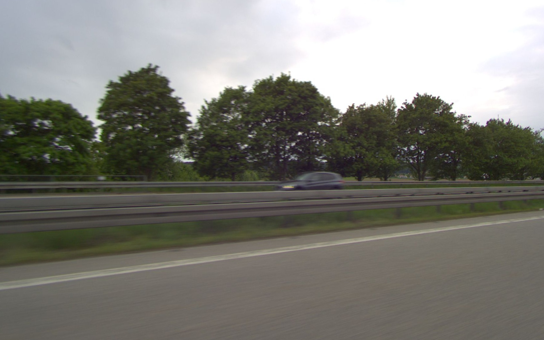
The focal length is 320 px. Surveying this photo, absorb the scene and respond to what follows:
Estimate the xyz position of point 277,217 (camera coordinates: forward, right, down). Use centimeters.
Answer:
(747, 13, 105)

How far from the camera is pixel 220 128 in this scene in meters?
31.4

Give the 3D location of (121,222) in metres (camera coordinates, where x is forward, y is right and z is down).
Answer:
(5.94, -2.70, 0.91)

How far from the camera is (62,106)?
1372 inches

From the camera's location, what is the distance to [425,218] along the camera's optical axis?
31.2 ft

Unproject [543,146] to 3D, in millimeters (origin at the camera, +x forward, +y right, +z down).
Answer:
(53334, 46932, -3830)

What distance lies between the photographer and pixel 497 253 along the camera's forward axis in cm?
584

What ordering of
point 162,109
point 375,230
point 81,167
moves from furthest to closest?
point 81,167 > point 162,109 > point 375,230

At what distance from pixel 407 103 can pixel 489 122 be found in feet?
72.9

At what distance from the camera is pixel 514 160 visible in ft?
151

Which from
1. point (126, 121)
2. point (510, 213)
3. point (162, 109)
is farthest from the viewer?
point (162, 109)

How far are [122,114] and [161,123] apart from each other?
148 inches

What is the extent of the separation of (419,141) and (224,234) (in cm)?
3684

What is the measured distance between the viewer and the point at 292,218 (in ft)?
26.9

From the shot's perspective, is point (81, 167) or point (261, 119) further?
point (81, 167)

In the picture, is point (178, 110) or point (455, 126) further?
point (455, 126)

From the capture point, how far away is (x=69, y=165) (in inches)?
1430

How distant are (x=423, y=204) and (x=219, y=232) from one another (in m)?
6.53

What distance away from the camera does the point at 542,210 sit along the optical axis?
12699mm

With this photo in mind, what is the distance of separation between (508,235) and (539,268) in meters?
2.97

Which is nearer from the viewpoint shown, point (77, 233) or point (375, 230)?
point (77, 233)

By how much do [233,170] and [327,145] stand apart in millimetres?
9752

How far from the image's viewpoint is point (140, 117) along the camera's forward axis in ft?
98.5
